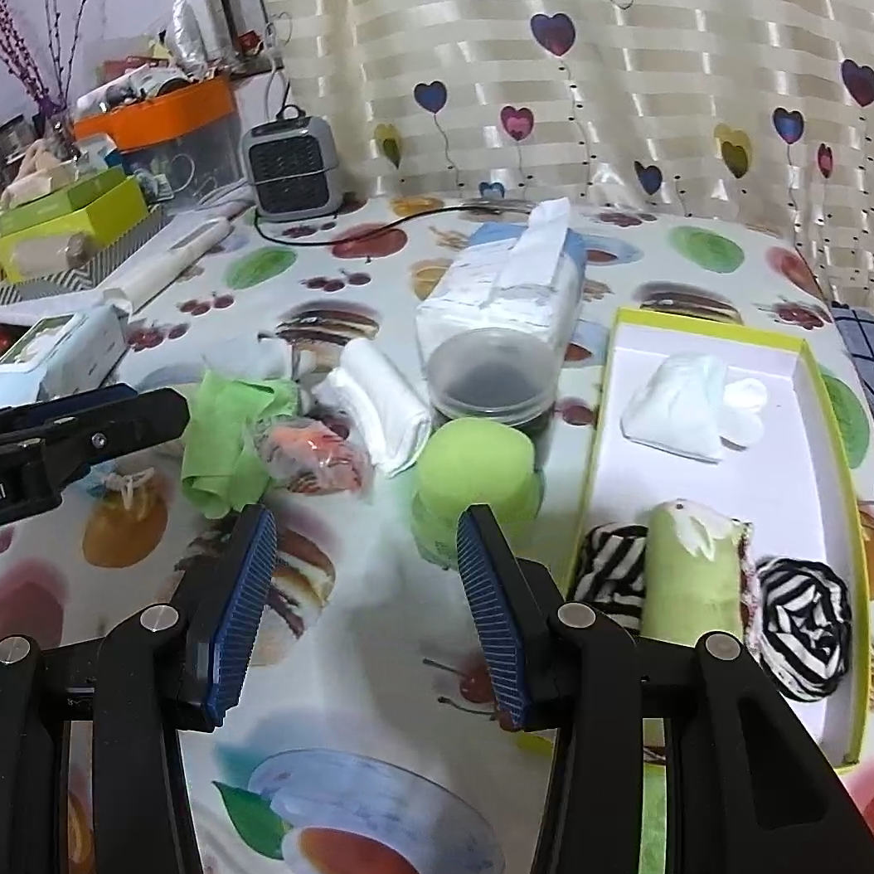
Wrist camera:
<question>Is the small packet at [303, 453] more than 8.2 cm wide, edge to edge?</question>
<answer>No.</answer>
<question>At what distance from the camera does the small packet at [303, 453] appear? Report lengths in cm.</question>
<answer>Somewhere near 26.3 cm.</answer>
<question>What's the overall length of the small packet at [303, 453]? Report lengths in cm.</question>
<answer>Around 5.7 cm, longest side.</answer>
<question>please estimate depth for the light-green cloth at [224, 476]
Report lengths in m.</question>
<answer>The camera is 0.279 m from the light-green cloth at [224, 476].</answer>
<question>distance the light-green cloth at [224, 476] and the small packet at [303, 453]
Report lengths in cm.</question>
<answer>Best guess: 5.2 cm.</answer>
